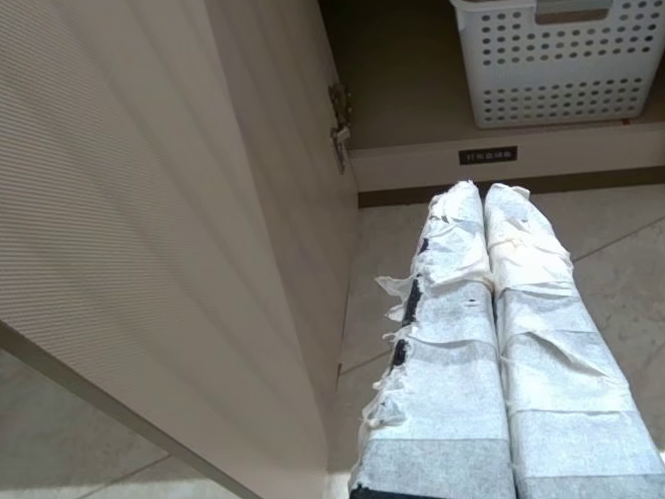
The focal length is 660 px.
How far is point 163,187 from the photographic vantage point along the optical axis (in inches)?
14.48

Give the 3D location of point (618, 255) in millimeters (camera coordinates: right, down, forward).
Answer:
(367, 8, 796)

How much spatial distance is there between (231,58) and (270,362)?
0.232m

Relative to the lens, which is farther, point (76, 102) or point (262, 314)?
point (262, 314)

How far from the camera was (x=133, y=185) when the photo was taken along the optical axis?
0.338m

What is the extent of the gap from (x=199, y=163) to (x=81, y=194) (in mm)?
124

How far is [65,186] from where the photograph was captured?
11.24 inches

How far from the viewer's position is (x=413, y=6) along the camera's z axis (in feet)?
3.275

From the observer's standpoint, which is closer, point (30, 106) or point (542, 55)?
point (30, 106)

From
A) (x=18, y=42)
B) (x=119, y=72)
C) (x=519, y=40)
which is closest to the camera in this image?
(x=18, y=42)

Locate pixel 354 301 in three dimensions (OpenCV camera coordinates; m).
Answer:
(0.031, 0.065, 0.841)

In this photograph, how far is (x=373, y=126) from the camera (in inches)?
34.52

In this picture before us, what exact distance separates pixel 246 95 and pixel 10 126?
25.3cm

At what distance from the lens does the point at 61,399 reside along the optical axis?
85.6 centimetres

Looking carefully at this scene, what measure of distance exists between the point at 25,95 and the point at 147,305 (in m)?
0.123

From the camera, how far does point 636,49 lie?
27.86 inches

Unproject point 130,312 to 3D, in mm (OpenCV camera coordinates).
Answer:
(-96, 30, 332)

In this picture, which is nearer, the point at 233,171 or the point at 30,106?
the point at 30,106

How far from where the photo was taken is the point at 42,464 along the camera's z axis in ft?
2.657

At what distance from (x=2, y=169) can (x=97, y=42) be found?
88 millimetres

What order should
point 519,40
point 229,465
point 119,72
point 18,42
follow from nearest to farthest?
point 18,42
point 119,72
point 229,465
point 519,40

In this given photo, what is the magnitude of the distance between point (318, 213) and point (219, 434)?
289 mm

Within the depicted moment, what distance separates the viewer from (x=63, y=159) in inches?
11.19
